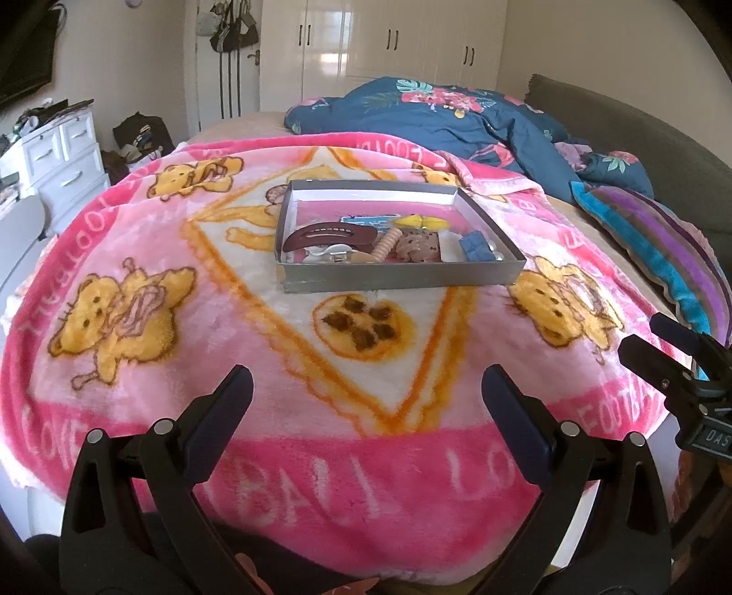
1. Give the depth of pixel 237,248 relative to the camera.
13.1in.
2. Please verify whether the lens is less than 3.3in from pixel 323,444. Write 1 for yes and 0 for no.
0
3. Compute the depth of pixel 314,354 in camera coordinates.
9.2in.
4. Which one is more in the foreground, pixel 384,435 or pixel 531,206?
Pixel 384,435.
